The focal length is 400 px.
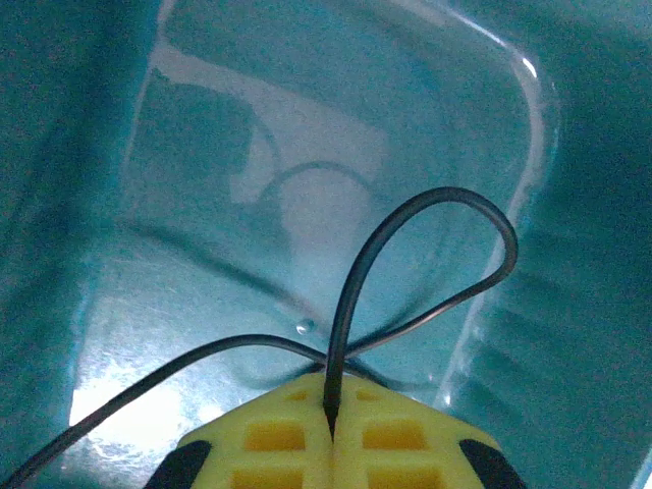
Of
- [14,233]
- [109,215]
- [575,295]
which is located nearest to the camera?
[14,233]

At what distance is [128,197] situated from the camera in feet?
0.344

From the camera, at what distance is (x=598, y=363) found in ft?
0.387

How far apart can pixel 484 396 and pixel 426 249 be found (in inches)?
2.42

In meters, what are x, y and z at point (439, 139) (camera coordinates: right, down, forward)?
(0.036, -0.035, 0.129)

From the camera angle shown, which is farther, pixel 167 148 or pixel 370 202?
pixel 370 202

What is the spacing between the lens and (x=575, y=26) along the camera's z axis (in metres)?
0.109

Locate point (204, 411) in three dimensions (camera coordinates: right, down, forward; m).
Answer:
(-0.041, 0.054, 0.131)

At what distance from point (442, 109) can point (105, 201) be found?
10.2cm

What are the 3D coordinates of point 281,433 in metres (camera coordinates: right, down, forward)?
(-0.008, 0.034, 0.072)

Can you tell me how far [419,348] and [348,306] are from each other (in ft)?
0.269

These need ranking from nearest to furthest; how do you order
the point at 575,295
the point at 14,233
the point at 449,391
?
the point at 14,233 < the point at 575,295 < the point at 449,391

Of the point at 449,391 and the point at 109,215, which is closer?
the point at 109,215

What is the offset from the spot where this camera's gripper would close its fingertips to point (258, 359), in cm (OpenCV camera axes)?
(-2.4, 0.2, 3.9)

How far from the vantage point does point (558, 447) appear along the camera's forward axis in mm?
123

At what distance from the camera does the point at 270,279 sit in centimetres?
12.5

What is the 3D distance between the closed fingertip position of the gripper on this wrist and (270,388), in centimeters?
4.9

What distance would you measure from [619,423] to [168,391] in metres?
0.133

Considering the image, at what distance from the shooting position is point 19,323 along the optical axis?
3.38 inches

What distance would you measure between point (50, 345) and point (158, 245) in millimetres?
37

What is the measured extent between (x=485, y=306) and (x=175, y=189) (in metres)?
0.117

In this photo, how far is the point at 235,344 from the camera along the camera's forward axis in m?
0.126

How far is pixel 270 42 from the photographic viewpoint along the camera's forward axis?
106mm

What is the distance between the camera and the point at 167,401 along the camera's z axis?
4.97 inches

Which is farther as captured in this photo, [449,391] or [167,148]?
[449,391]

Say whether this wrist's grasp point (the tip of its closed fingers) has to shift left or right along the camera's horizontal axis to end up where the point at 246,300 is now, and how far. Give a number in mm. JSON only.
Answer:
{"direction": "left", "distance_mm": 27}

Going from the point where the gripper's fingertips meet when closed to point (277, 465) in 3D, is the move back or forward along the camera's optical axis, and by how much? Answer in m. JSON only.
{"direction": "back", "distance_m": 0.035}
